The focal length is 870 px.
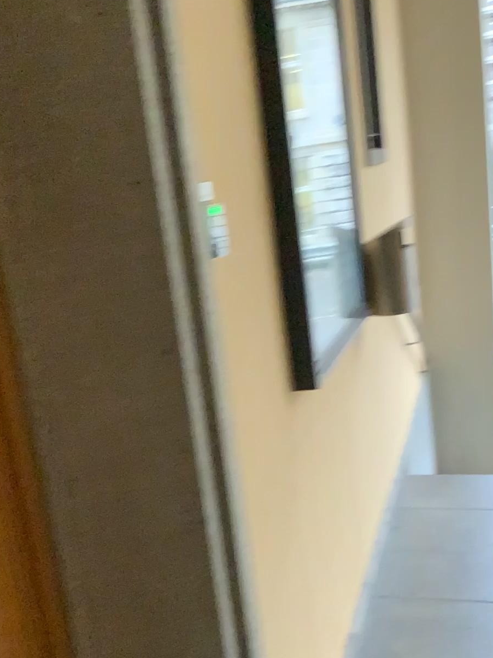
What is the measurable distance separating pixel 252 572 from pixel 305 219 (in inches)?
34.0

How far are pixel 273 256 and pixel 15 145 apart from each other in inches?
28.8

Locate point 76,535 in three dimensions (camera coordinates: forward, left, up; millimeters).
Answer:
(1305, 257, -310)

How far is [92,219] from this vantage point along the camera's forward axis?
1.21 m

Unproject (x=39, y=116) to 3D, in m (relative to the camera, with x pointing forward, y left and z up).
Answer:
(1.18, 0.27, 0.28)

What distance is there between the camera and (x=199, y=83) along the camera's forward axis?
4.47ft

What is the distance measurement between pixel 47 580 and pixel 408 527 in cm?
219

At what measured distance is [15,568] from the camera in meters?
1.22

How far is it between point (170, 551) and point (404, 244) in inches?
77.4

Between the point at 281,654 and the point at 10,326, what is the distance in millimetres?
884

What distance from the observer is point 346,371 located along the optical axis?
2518 millimetres

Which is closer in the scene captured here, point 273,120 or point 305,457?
point 273,120

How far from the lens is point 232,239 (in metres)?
1.59

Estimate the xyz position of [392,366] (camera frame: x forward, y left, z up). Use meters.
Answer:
(3.28, -0.55, -0.14)

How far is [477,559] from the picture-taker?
9.60 feet

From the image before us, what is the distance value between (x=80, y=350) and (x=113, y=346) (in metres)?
0.05

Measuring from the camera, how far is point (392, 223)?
9.82ft

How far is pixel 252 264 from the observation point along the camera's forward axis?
5.50 feet

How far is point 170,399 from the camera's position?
1.25m
